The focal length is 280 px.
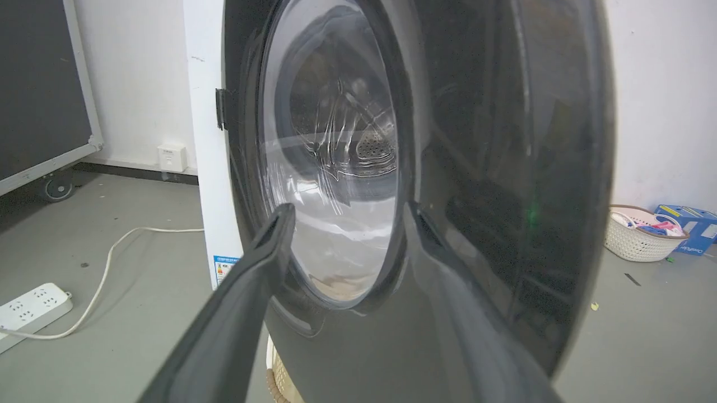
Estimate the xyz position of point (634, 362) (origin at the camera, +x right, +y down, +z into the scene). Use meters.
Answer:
(0.733, 0.437, 0.655)

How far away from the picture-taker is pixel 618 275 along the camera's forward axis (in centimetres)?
97.3

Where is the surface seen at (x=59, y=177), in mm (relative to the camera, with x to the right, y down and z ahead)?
(-1027, -63, 908)

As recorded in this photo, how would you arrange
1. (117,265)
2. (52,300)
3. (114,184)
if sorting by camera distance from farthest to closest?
(114,184) → (117,265) → (52,300)

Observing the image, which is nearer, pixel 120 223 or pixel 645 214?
pixel 120 223

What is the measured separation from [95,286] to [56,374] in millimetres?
227

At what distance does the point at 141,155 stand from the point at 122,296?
2.165 ft

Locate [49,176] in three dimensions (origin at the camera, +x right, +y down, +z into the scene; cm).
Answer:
(-103.4, -6.7, 87.7)

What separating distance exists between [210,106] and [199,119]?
32 mm

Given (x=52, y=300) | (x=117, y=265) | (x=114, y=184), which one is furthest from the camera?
(x=114, y=184)

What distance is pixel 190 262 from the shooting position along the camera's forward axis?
0.763m

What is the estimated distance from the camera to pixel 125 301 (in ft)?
2.068

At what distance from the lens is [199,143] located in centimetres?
47.2

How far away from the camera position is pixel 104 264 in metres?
0.714

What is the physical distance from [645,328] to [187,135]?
166.1cm

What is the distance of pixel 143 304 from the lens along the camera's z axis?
63.1 cm

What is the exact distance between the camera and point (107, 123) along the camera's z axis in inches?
39.65

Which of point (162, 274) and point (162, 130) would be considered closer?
point (162, 274)

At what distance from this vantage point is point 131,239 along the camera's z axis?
809 mm

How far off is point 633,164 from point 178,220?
1807 millimetres

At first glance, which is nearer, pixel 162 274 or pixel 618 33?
pixel 162 274

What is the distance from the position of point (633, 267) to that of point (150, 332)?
63.54 inches

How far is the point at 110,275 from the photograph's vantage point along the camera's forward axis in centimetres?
68.9
